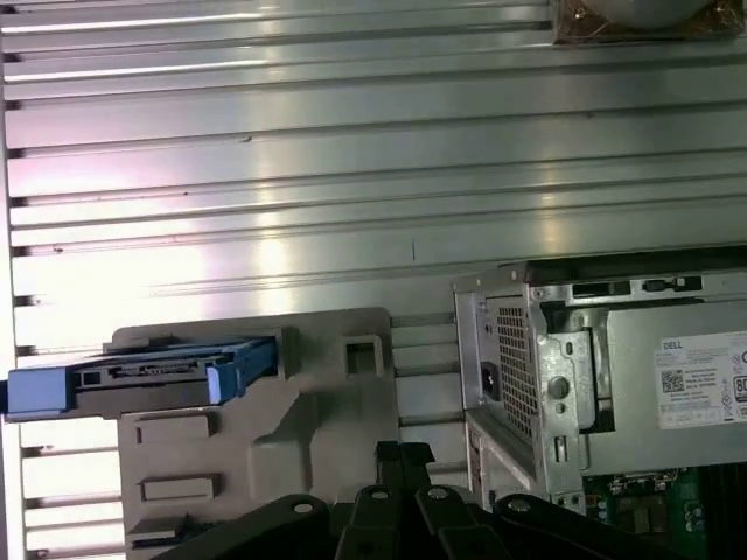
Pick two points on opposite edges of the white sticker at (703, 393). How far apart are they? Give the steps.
Real size ≈ 4.2 cm
Edge pixels: (699, 336), (706, 424)
Size in pixels = sqrt((706 - 699)^2 + (424 - 336)^2) = 88 px
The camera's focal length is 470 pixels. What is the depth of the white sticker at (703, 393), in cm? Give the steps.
Distance = focal length * real size / size in pixels = 470 * 4.2 / 88 = 22.4 cm
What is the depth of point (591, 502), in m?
0.35
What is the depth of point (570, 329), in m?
0.20
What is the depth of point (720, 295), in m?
0.22
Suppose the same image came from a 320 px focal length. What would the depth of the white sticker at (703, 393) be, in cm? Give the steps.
Distance = focal length * real size / size in pixels = 320 * 4.2 / 88 = 15.3 cm
